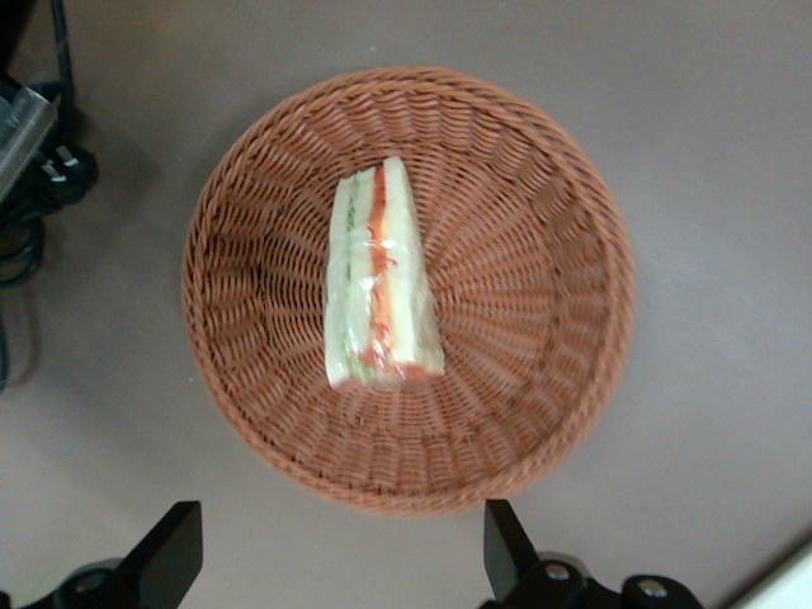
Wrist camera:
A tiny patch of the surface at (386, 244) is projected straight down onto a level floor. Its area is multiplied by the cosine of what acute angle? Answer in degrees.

45

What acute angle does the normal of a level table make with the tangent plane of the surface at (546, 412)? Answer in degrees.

36

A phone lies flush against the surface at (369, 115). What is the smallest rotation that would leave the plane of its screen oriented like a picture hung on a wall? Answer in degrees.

35

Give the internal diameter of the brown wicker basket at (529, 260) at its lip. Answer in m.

0.27

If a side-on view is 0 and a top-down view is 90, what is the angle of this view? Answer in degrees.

77

